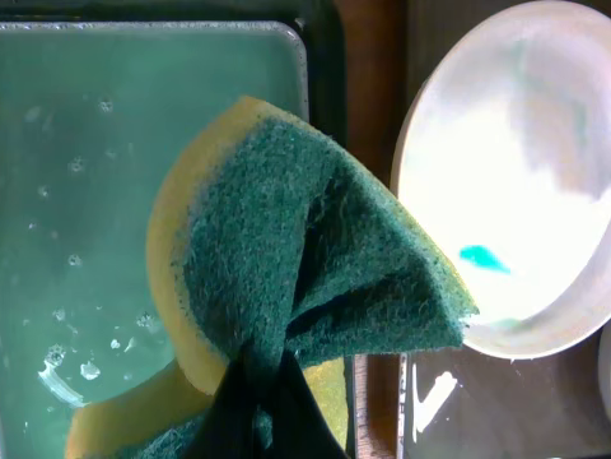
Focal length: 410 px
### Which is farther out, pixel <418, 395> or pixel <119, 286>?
pixel <418, 395>

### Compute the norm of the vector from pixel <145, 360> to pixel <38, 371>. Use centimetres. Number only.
5.4

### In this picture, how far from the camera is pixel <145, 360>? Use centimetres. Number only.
21.1

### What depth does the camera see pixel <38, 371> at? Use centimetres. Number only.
19.9

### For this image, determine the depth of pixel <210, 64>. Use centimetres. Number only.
20.4

